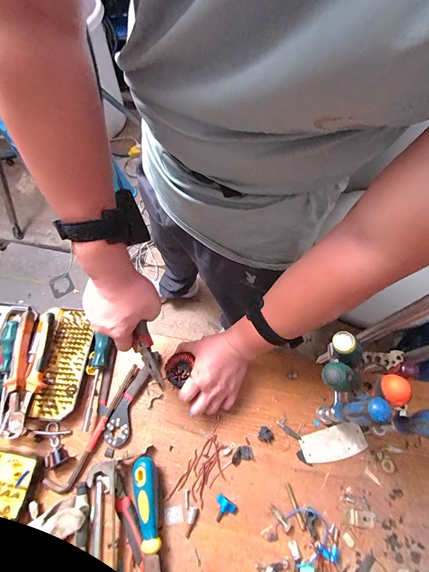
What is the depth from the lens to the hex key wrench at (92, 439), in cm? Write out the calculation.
Edge pixels: (133, 364), (57, 493)
True size across the view ≈ 24.0 cm
Apparent size = sqrt((133 - 57)^2 + (493 - 364)^2) = 150 px
Focal length ≈ 280 px
Depth = focal length * true size / apparent size = 280 * 24.0 / 150 = 44.8 cm
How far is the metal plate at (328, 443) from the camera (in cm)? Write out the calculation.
Edge pixels: (297, 454), (363, 434)
True size across the view ≈ 10.8 cm
Apparent size = sqrt((363 - 297)^2 + (454 - 434)^2) = 69 px
Depth = focal length * true size / apparent size = 280 * 10.8 / 69 = 43.8 cm
